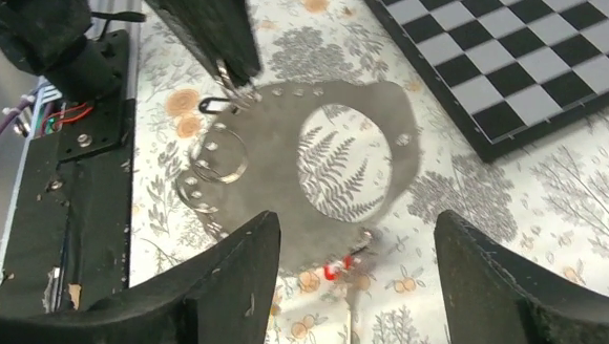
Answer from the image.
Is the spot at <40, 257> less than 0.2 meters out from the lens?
Nope
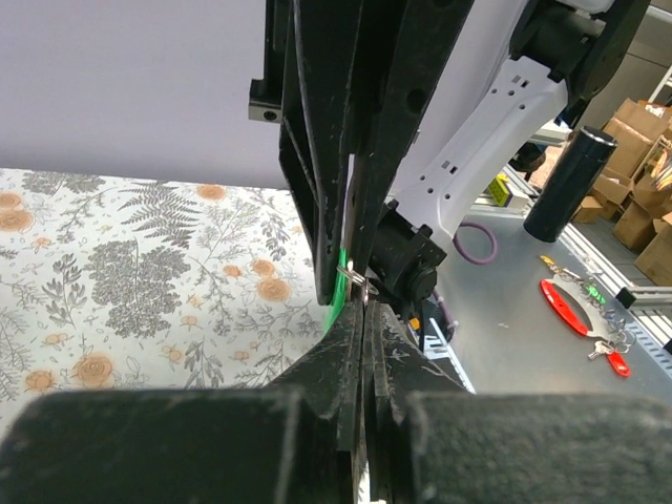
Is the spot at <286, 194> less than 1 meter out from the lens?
Yep
